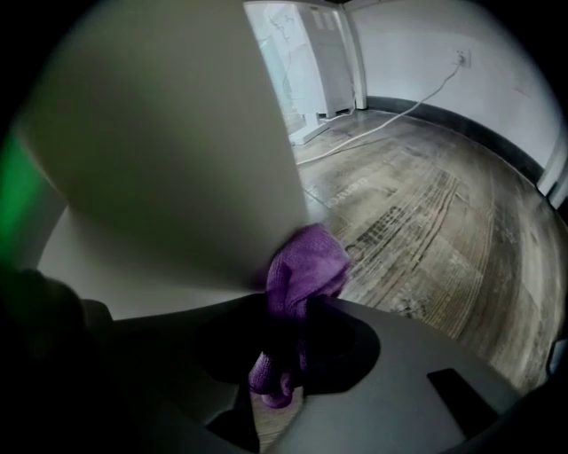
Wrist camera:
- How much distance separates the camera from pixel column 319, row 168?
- 31.2 cm or so.
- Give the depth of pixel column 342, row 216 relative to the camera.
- It's about 20.5 cm away.
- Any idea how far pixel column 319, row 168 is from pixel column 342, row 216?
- Estimated: 16.8 cm.
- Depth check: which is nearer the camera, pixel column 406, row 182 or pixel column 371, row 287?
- pixel column 371, row 287
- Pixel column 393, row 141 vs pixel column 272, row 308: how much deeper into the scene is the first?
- Around 22.4 cm deeper.
